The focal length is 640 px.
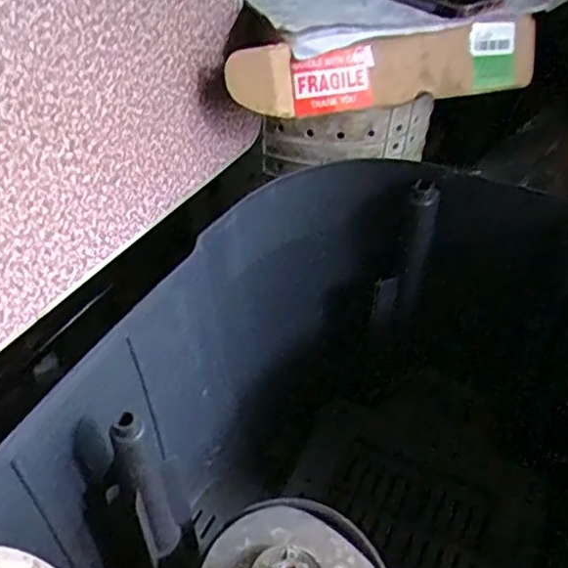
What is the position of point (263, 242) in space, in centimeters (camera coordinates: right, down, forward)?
(-2.1, -4.2, 64.8)

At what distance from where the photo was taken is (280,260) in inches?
27.15

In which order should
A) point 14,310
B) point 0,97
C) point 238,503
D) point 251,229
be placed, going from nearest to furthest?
point 0,97
point 14,310
point 251,229
point 238,503

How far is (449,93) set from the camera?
62.0cm

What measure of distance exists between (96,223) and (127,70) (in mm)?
121

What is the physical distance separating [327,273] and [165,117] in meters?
0.265

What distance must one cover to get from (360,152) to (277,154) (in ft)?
0.297

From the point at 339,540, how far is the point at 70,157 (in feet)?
1.169

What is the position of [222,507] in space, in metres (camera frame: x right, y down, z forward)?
(-0.064, 0.232, 0.664)

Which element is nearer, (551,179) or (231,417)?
(231,417)

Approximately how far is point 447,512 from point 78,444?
0.445 meters

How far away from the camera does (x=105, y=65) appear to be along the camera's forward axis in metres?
0.475

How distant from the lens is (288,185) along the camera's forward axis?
0.625 metres

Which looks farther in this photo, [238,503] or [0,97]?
[238,503]

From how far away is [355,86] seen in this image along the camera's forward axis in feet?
1.917

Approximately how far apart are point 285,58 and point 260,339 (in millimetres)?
306

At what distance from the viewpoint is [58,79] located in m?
0.442

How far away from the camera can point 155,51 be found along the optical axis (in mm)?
517

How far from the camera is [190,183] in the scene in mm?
586

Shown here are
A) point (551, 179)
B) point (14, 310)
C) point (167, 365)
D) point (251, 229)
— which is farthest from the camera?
point (551, 179)

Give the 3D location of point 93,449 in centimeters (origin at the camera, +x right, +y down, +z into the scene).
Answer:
(-13.9, 12.1, 46.7)

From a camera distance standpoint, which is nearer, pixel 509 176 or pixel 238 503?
pixel 238 503

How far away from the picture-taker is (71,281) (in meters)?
0.495
